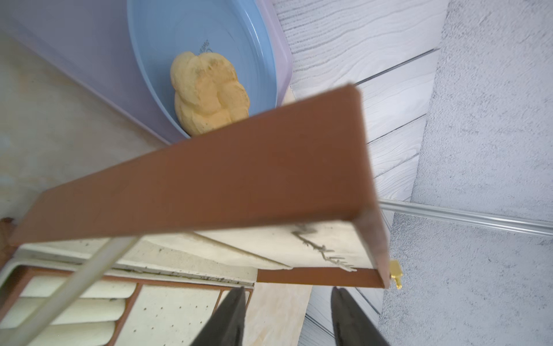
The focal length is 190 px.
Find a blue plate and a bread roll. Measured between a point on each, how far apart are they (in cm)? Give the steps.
Blue plate: pixel (191, 36), depth: about 21.0 cm
Bread roll: pixel (206, 96), depth: about 19.3 cm
Difference in the image plane: about 7.1 cm
Depth difference = 21.0 - 19.3 = 1.7 cm
Distance = sqrt(difference in the image plane^2 + depth difference^2) = sqrt(7.1^2 + 1.7^2) = 7.3 cm
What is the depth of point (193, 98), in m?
0.18
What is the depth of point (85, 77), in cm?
14.9
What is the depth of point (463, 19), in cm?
27.8
